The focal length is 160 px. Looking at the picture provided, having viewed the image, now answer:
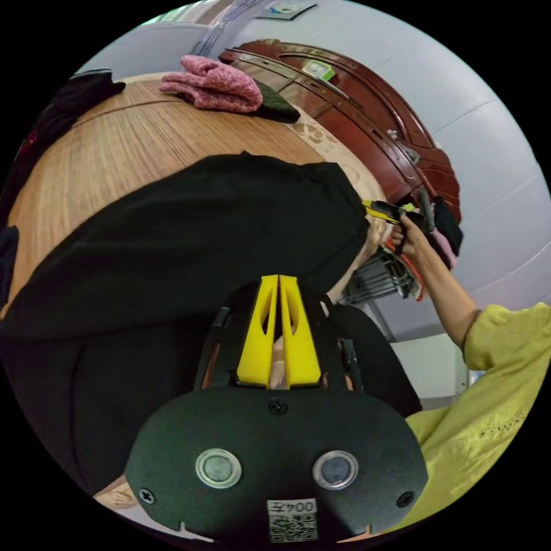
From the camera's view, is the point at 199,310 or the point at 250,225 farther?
the point at 250,225

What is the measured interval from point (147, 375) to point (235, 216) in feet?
1.020

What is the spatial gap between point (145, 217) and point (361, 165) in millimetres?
1335

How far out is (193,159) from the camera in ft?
1.072

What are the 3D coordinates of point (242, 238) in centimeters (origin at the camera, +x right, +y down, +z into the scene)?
(-6.7, -8.1, 30.0)

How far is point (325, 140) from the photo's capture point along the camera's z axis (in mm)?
892

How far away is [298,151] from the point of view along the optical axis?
2.278 ft

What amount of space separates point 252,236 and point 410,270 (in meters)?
1.089

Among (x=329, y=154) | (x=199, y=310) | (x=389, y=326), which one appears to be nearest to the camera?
(x=199, y=310)

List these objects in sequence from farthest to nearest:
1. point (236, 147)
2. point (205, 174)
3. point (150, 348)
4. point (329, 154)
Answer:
point (329, 154) → point (236, 147) → point (205, 174) → point (150, 348)

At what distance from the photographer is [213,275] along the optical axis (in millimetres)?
254

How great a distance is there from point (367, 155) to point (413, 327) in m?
2.009

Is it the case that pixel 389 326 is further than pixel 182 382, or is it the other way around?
pixel 389 326

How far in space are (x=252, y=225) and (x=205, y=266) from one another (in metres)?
0.133

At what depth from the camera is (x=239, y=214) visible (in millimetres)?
311

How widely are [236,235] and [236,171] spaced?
0.198m

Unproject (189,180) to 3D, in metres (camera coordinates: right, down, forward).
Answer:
(-0.184, -0.211, 0.272)

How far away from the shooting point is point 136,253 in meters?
0.186

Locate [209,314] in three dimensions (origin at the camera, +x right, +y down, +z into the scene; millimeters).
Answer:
(-104, 51, 232)

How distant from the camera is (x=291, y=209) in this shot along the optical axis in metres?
0.396

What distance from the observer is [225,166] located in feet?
1.091

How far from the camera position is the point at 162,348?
178 millimetres

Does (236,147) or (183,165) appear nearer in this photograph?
(183,165)
